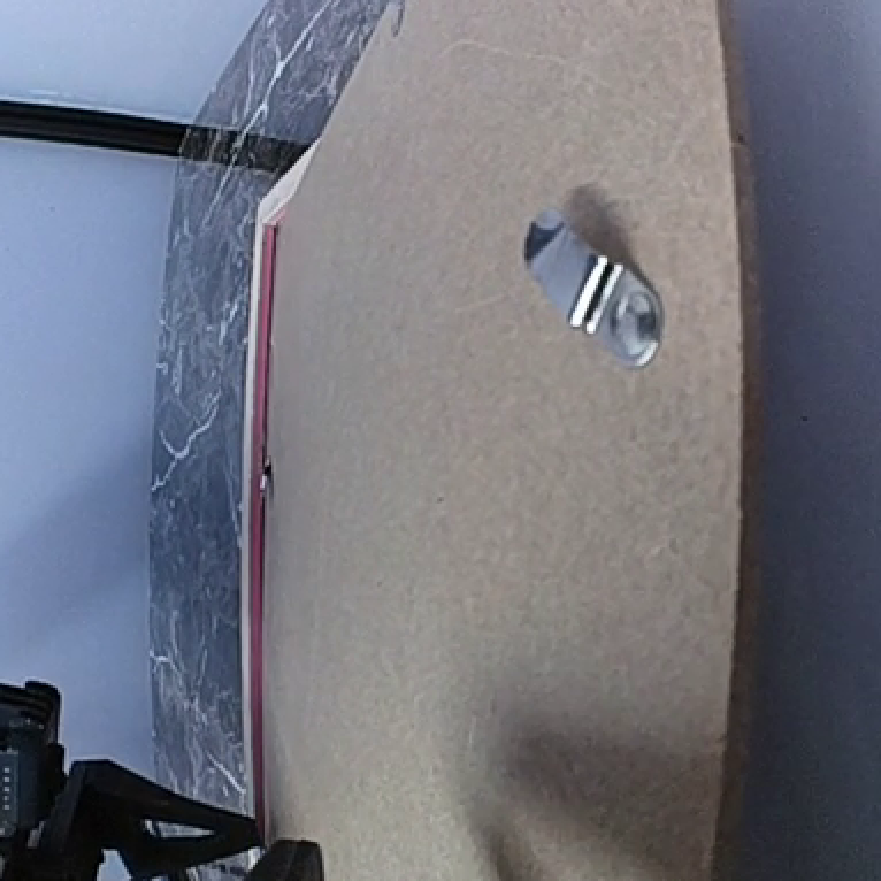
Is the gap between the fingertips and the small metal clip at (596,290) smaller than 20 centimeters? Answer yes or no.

Yes

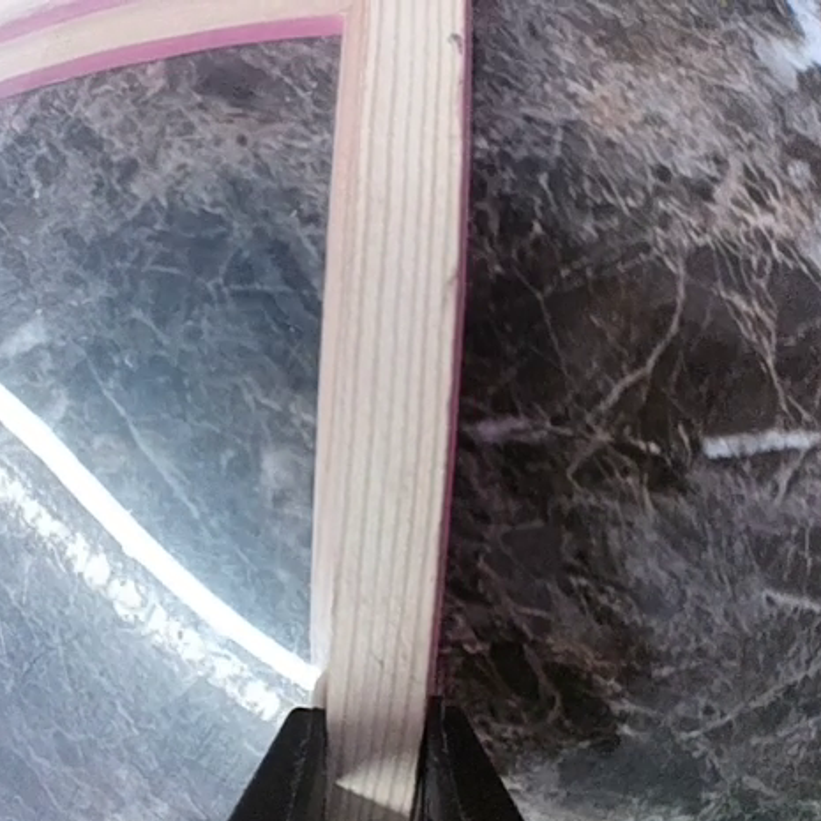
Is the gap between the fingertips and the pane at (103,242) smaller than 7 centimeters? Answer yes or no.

No

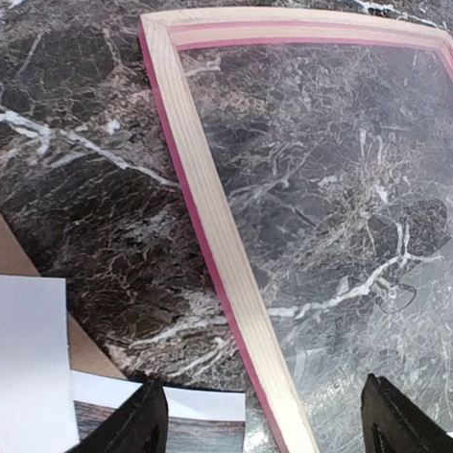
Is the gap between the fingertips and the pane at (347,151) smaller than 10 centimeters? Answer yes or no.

No

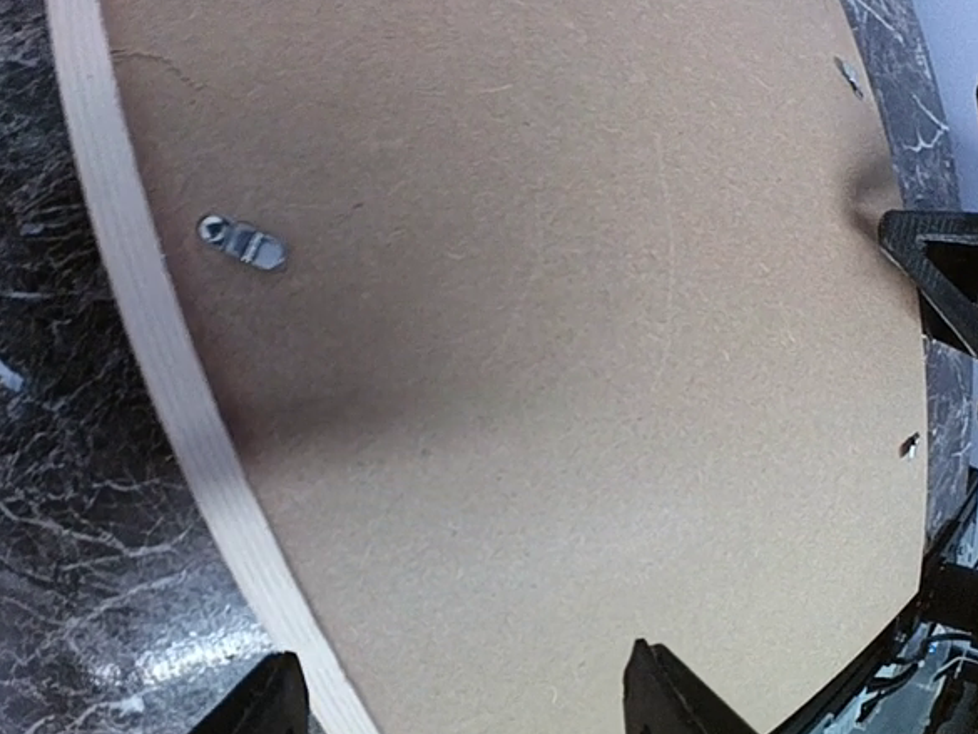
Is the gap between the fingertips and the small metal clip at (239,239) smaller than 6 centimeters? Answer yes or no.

No

